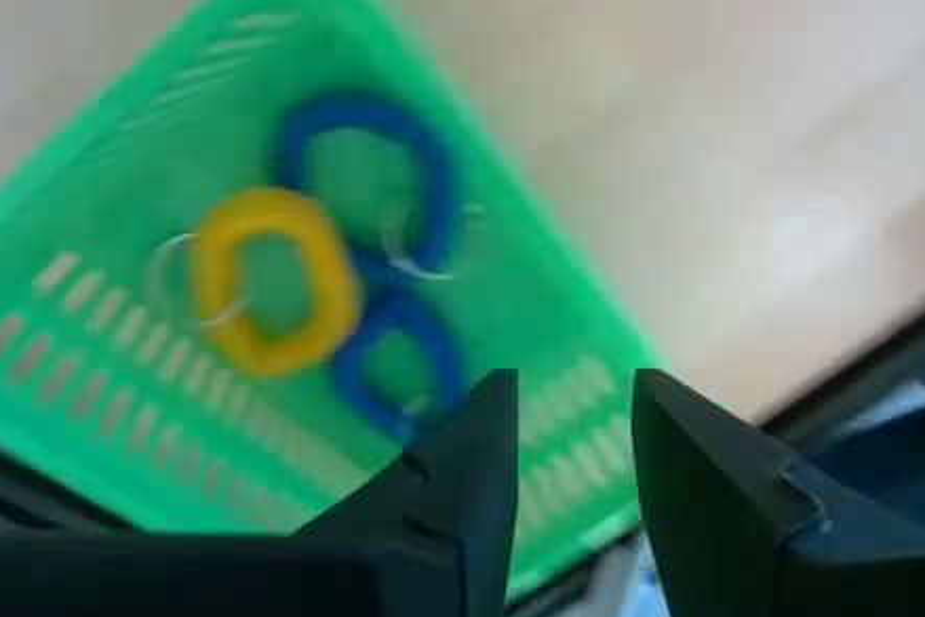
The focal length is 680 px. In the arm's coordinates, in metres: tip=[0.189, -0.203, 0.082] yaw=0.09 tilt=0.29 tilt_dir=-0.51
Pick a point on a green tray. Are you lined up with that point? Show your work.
Green tray: at (20, 335)
Spot straight below the gripper: (471, 200)
Gap right in the image ≈ -0.104 m
Gap up in the image ≈ -0.011 m
Image right, in the arm's axes = (cos(yaw), sin(yaw)) = (cos(0.09), sin(0.09)) = (0.996, 0.090)
Image up, in the arm's axes = (-sin(yaw), cos(yaw)) = (-0.090, 0.996)
Move = gap right * image right + gap up * image up = -0.104 * (0.996, 0.090) + (-0.011) * (-0.090, 0.996) = (-0.103, -0.020) m
Goal = tip + move = (0.189, -0.203) + (-0.103, -0.020) = (0.086, -0.223) m
Length of the move = sqrt((-0.103)^2 + (-0.020)^2) = 0.105 m
Lined up (within 0.02 m)? 0.105 >= 0.02, so no
